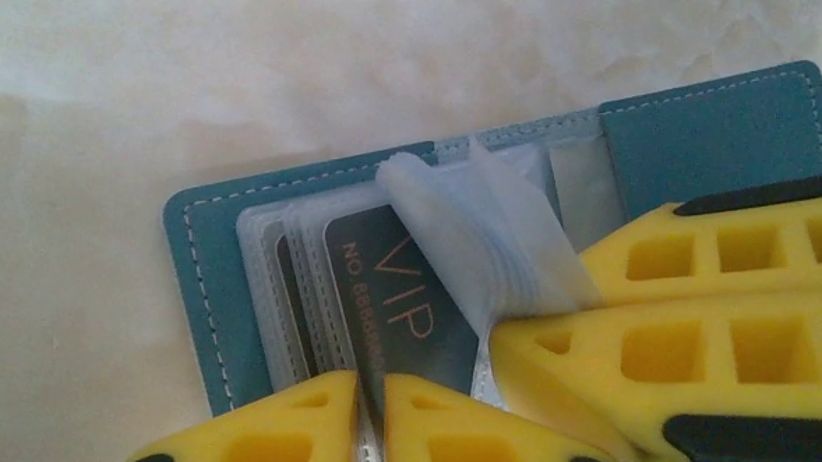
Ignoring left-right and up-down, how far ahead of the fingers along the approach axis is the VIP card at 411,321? Approx. 0.008 m.
